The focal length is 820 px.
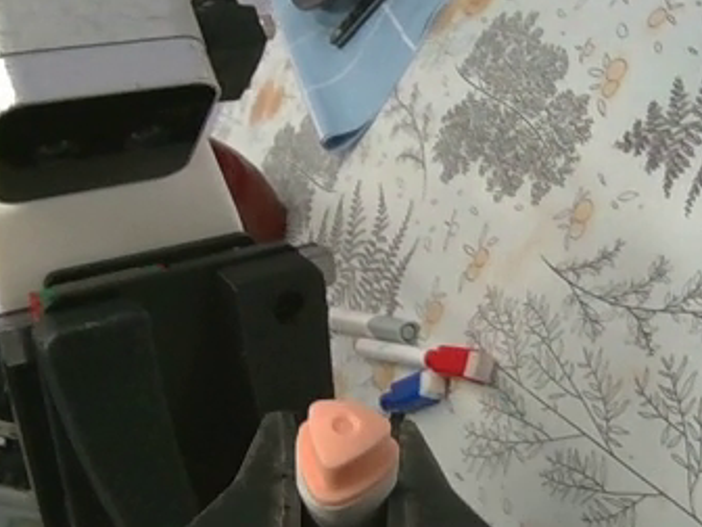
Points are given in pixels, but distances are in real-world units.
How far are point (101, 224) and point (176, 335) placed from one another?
29mm

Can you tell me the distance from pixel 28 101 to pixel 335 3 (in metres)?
0.512

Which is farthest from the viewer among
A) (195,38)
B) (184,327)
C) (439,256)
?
(439,256)

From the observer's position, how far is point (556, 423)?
295 mm

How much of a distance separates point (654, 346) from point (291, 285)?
0.478 ft

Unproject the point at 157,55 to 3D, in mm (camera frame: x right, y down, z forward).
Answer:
(-35, -37, 152)

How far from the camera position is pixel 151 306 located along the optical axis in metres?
0.176

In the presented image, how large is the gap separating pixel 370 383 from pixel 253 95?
0.421m

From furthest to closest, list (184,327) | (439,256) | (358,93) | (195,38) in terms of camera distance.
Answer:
(358,93) > (439,256) > (184,327) > (195,38)

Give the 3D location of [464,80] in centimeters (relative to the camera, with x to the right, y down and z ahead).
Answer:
(5.9, -9.5, 43.6)

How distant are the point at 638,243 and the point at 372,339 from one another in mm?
162

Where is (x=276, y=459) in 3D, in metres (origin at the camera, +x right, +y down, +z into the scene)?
(-0.011, 0.029, 0.118)

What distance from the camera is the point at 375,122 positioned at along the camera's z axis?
0.514m

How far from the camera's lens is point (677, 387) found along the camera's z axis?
256 millimetres

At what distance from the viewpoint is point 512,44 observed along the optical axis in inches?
16.05

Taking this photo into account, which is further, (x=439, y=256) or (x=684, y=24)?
(x=439, y=256)

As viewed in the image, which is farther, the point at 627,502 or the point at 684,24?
the point at 684,24

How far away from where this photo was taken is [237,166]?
1.843ft

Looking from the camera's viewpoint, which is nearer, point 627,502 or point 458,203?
point 627,502

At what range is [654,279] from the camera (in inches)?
10.99

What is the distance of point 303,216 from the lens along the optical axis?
0.567 meters

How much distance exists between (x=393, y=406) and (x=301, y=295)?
208 millimetres

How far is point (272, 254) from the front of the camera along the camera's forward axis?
0.188 meters
